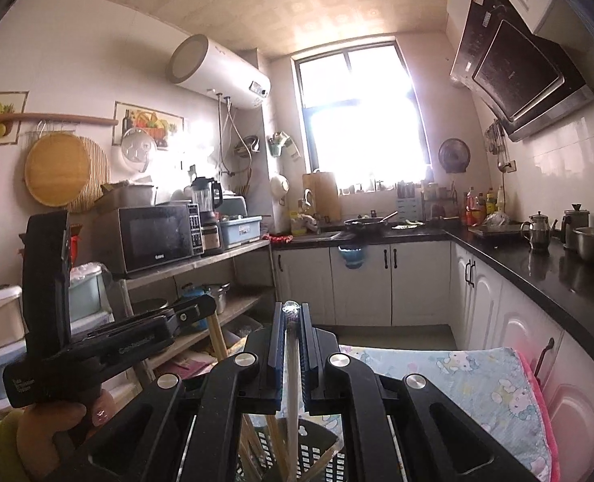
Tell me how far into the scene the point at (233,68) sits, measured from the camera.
1424 millimeters
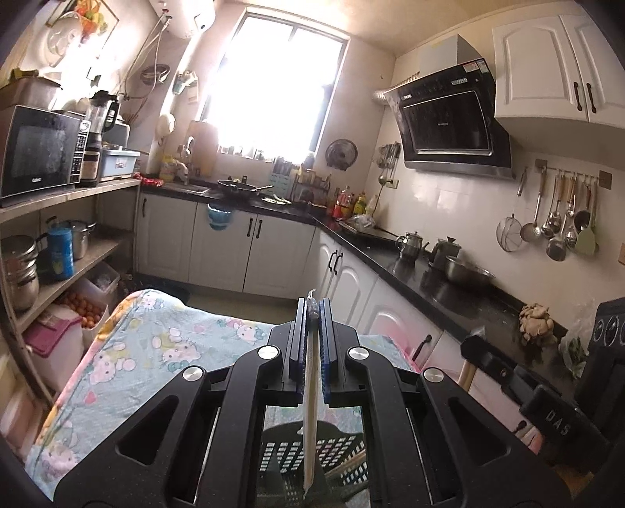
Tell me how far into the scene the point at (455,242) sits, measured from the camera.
1167 millimeters
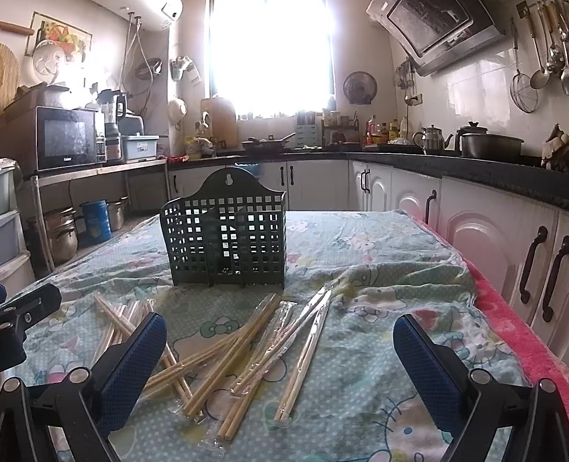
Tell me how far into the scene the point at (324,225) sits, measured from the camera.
673 millimeters
